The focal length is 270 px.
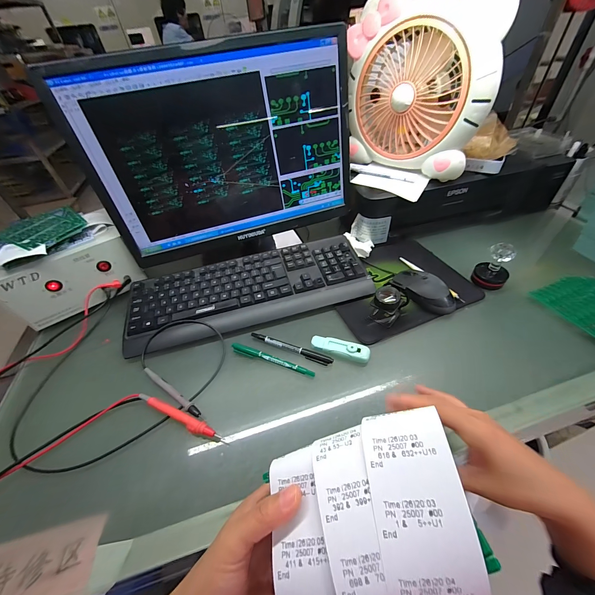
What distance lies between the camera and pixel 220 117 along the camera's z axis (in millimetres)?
417

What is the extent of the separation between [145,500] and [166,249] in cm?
39.0

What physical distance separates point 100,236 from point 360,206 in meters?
0.499

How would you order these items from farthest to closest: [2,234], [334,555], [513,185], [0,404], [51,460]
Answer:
[513,185] → [2,234] → [0,404] → [51,460] → [334,555]

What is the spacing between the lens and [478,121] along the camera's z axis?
0.434m

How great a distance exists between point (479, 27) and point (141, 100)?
495 mm

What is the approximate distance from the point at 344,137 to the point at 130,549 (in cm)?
65.0

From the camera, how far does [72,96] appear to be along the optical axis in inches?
14.12

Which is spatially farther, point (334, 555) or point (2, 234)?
point (2, 234)

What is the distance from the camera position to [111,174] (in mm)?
421

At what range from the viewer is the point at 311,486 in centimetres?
19.6

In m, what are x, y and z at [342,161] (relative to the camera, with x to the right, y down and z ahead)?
(0.086, -0.262, 0.511)

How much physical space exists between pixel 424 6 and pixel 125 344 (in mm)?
707

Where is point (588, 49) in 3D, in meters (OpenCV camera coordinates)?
(1.287, -1.100, 1.173)

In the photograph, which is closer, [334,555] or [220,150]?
[334,555]

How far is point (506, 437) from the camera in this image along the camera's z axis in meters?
0.232

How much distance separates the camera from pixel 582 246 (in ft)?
1.687

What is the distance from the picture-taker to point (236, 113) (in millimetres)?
422

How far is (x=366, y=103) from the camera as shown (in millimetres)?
521

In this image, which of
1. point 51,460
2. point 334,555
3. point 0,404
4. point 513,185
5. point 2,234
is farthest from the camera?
point 513,185

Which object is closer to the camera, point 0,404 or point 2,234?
point 0,404

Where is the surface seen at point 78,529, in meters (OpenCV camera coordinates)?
(-0.237, 0.251, 0.287)

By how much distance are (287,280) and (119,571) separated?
41.0cm
